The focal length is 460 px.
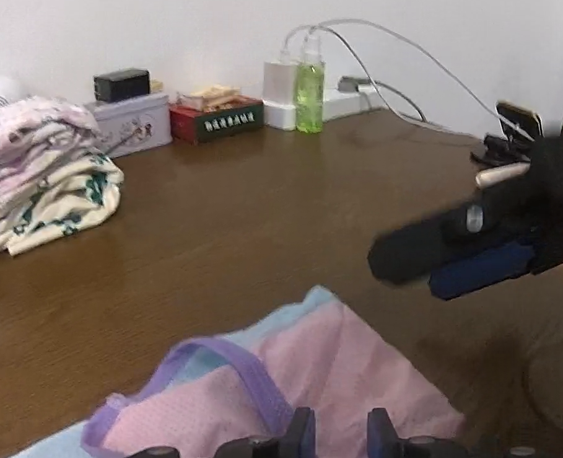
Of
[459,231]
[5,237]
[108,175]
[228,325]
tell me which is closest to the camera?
[459,231]

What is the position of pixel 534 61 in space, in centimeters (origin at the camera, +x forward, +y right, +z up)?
(103.4, 64.0, 47.3)

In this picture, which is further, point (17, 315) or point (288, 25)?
point (288, 25)

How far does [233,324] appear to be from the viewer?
0.841 feet

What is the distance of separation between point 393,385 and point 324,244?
158 millimetres

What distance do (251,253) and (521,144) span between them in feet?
1.272

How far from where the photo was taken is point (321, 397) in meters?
0.180

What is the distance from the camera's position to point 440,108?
2.976 ft

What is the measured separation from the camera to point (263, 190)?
421mm

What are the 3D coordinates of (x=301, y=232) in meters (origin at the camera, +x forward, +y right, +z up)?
(0.349, 0.015, -0.002)

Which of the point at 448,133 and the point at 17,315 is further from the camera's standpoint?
the point at 448,133

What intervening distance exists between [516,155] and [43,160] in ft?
1.635

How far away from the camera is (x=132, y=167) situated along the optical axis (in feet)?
1.611

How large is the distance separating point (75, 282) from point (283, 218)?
167 millimetres

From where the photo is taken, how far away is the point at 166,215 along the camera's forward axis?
1.248ft

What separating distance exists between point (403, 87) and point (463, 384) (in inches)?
28.54

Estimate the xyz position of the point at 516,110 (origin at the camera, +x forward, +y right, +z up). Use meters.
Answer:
(0.516, 0.287, 0.160)

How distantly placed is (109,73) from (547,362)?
561 mm

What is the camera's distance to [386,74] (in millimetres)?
800

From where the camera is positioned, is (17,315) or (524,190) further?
(17,315)

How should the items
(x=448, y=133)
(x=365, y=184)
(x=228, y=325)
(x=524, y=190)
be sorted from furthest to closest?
(x=448, y=133)
(x=365, y=184)
(x=228, y=325)
(x=524, y=190)

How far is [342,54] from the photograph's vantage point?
0.712 meters

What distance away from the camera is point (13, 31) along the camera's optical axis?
45.9 centimetres
